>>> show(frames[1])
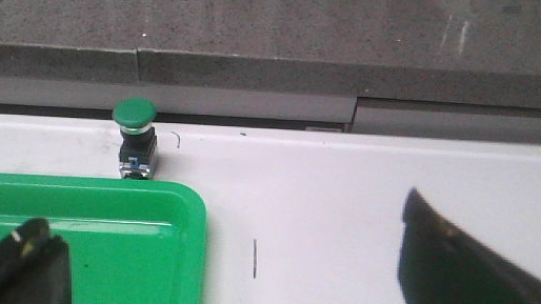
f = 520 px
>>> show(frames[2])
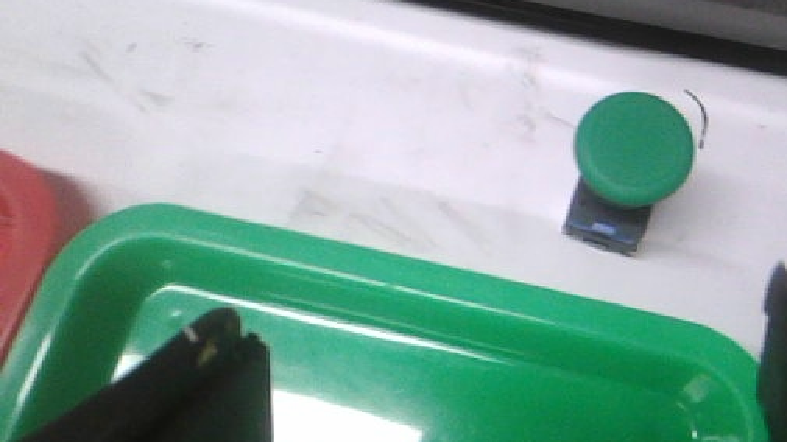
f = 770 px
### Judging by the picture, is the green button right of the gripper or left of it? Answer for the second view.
Right

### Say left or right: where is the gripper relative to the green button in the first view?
Right

